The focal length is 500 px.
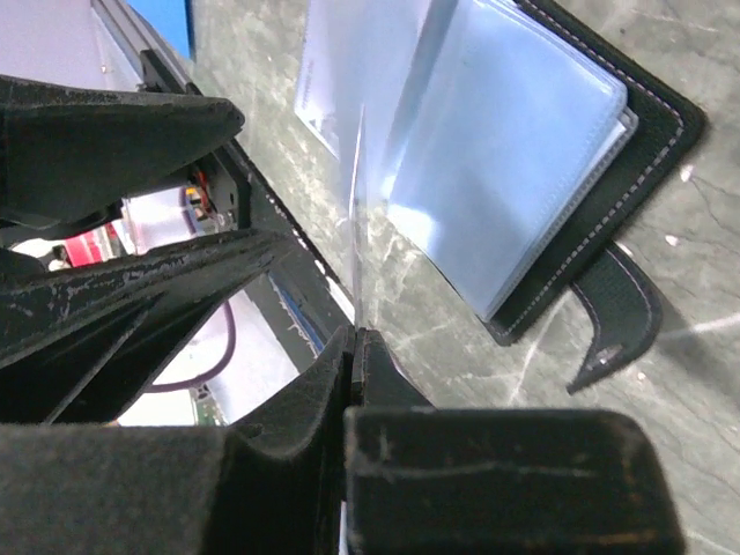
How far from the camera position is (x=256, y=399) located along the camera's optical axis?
53.7 cm

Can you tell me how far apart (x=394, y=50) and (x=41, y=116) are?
10.6cm

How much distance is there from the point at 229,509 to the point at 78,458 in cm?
1.0

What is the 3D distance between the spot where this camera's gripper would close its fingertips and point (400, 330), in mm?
105

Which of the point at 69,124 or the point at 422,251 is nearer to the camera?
the point at 69,124

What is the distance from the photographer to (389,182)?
0.198m

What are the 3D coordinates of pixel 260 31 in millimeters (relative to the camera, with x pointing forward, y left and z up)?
(271, 59, 133)

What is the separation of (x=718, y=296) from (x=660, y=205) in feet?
0.087

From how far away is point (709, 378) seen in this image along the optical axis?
0.131 m

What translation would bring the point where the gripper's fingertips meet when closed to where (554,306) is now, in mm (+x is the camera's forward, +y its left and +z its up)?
(16, -64, 8)

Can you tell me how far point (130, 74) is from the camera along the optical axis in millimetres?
533

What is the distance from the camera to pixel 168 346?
0.146m

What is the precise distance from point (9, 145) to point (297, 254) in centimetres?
20.6

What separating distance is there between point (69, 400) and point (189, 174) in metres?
0.306

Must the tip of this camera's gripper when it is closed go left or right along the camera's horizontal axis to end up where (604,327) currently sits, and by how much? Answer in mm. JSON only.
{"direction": "right", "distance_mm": 73}

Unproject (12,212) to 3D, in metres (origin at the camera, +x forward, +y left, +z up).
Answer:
(0.145, 0.103, 0.019)

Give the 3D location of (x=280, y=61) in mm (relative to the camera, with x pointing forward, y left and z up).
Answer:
(264, 47, 114)

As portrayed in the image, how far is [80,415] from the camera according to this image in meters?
0.142

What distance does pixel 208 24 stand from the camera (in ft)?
1.063

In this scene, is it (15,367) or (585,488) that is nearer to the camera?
(585,488)

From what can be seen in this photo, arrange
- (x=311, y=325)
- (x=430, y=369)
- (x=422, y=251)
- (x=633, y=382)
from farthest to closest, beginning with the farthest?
(x=311, y=325) → (x=430, y=369) → (x=422, y=251) → (x=633, y=382)

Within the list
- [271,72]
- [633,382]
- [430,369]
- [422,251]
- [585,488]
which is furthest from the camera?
[271,72]

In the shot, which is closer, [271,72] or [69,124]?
[69,124]

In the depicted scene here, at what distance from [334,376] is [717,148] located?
100 mm

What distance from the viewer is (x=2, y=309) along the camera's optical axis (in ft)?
0.325

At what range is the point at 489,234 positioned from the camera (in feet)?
0.544

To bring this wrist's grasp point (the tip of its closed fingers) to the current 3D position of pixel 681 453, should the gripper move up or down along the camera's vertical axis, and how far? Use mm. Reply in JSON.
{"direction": "down", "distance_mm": 34}
